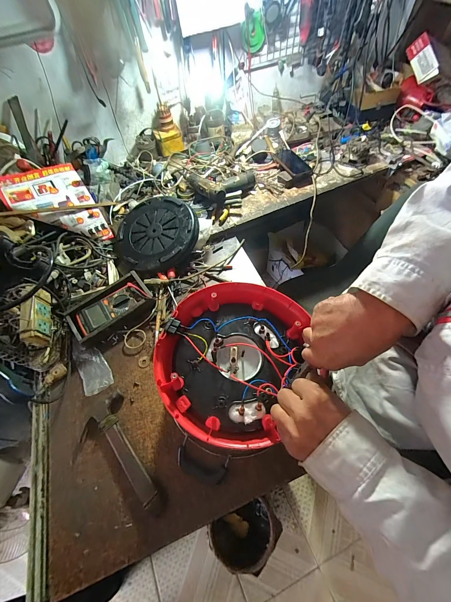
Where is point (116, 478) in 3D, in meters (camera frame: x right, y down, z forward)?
(-0.206, 0.336, 0.470)

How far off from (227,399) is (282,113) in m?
1.142

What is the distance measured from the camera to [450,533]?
21.4 centimetres

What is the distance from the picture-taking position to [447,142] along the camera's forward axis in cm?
81.9

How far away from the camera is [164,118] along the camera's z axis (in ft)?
3.105

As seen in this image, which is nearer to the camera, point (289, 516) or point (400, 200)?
point (400, 200)

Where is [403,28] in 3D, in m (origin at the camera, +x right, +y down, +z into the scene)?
(0.671, -1.027, 0.935)

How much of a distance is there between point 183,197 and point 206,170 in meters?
0.167

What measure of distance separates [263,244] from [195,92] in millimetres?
783

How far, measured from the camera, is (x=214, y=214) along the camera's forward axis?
80.1cm

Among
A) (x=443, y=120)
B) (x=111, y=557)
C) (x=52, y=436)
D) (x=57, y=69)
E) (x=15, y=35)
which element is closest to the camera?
(x=111, y=557)

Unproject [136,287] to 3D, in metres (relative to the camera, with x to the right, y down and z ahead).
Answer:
(-0.233, -0.036, 0.649)

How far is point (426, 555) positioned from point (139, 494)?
0.424 meters

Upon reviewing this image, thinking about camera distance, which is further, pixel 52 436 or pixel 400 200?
pixel 400 200

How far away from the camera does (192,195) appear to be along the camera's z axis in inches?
33.51

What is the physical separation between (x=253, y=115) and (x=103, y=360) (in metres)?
1.066

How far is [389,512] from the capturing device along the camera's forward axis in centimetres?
22.9

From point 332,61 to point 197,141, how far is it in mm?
528

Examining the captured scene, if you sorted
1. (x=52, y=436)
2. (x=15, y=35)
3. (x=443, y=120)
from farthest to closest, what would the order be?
(x=443, y=120) > (x=15, y=35) > (x=52, y=436)

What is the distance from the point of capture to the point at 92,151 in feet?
2.710

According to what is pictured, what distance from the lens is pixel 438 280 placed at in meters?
0.249

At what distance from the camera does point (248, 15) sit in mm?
781

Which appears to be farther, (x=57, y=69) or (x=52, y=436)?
(x=57, y=69)
